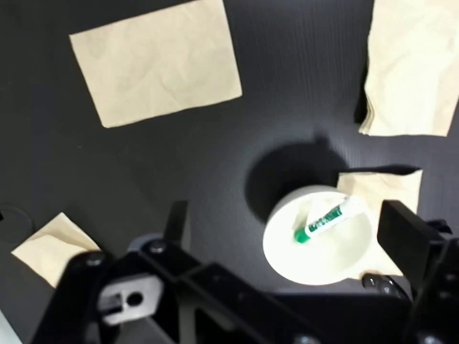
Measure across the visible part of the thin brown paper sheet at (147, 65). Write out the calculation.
Actual size: about 16.7 cm
Edge pixels: (85, 81), (232, 45)
Size in pixels = sqrt((232 - 85)^2 + (81 - 45)^2) = 151 px
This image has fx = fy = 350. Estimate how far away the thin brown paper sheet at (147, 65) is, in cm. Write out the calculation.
Depth = focal length * actual size / size in pixels = 350 * 16.7 / 151 = 38.7 cm
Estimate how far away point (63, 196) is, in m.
0.46
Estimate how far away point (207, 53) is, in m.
0.38
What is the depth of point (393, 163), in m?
0.43
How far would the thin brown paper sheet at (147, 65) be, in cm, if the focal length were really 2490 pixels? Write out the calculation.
Depth = focal length * actual size / size in pixels = 2490 * 16.7 / 151 = 275.4 cm
